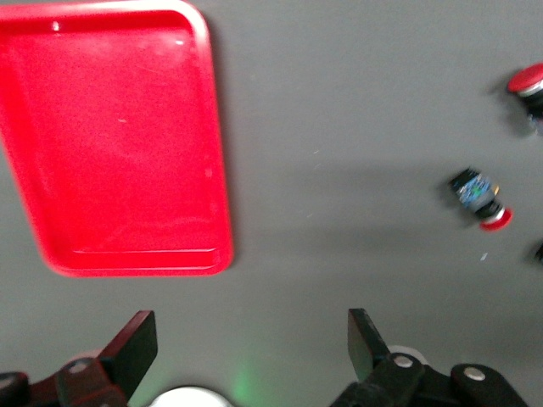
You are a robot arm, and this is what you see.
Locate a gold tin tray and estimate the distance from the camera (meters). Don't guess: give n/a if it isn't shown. n/a
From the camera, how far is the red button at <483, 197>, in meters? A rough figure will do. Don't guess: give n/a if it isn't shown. Approximately 0.40 m.
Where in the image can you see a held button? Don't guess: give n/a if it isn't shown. n/a
